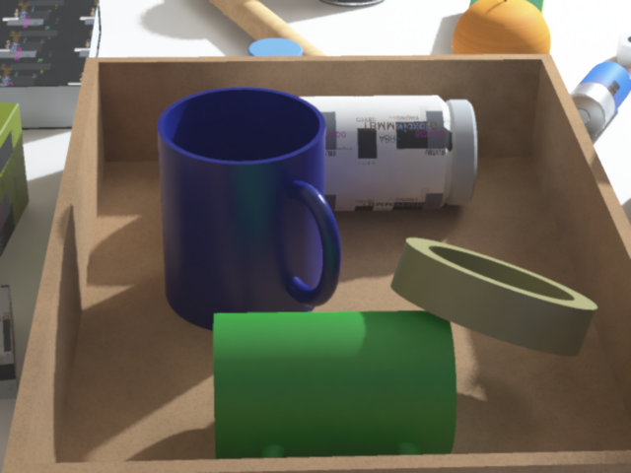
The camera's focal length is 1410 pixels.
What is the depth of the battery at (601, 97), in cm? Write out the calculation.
Real size: about 3.2 cm
Endpoints: (582, 81), (617, 111)
Size in pixels = sqrt((617 - 582)^2 + (111 - 81)^2) = 46 px
Depth = focal length * real size / size in pixels = 1410 * 3.2 / 46 = 98.1 cm
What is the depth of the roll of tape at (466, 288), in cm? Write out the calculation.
Real size: about 9.6 cm
Endpoints: (398, 263), (586, 332)
Size in pixels = sqrt((586 - 398)^2 + (332 - 263)^2) = 200 px
Depth = focal length * real size / size in pixels = 1410 * 9.6 / 200 = 67.7 cm
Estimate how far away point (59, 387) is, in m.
0.69
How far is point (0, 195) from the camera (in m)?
0.83
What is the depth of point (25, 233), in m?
0.86
